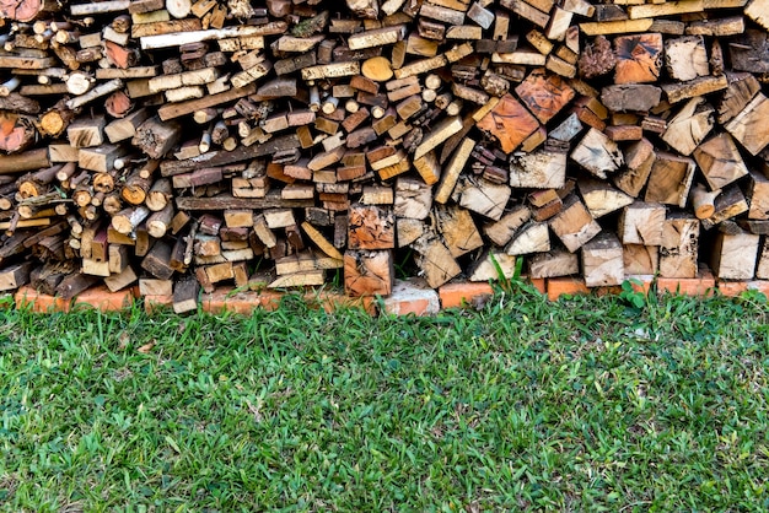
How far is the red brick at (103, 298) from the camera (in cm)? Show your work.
Endpoints: (76, 296), (132, 303)
Physical size ≈ 26.1 cm
Size in pixels = √((132 - 76)² + (303 - 296)²) = 56 px
Focal length ≈ 740 px
Distance from the camera = focal length · physical size / size in pixels = 740 · 26.1 / 56 = 344.9 cm
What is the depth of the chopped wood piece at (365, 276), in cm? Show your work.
Endpoints: (343, 273), (393, 273)
Physical size ≈ 22.7 cm
Size in pixels = 393 - 343 = 50 px
Distance from the camera = focal length · physical size / size in pixels = 740 · 22.7 / 50 = 336.0 cm
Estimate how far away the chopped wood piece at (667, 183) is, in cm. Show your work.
Endpoints: (675, 154), (663, 204)
Physical size ≈ 22.3 cm
Size in pixels = √((675 - 663)² + (204 - 154)²) = 51 px
Distance from the camera = focal length · physical size / size in pixels = 740 · 22.3 / 51 = 323.6 cm
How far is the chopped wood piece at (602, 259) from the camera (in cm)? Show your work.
Endpoints: (602, 231), (602, 287)
Physical size ≈ 24.7 cm
Size in pixels = 287 - 231 = 56 px
Distance from the camera = focal length · physical size / size in pixels = 740 · 24.7 / 56 = 326.4 cm
